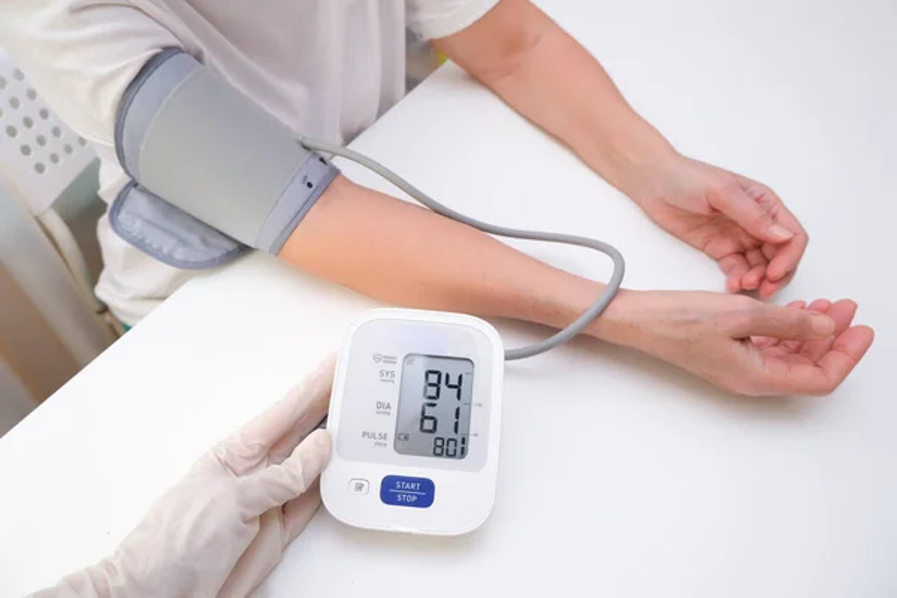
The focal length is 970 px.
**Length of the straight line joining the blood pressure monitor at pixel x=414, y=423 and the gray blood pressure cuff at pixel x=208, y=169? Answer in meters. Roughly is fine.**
The 3D distance between the blood pressure monitor at pixel x=414, y=423 and the gray blood pressure cuff at pixel x=208, y=169 comes to 0.21 m.

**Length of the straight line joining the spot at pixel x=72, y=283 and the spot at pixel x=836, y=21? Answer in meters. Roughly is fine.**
The 3D distance between the spot at pixel x=72, y=283 and the spot at pixel x=836, y=21 comes to 0.72 m.

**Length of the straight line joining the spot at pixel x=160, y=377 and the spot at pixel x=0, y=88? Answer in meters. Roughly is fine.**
The 3D distance between the spot at pixel x=160, y=377 and the spot at pixel x=0, y=88 comes to 0.31 m.

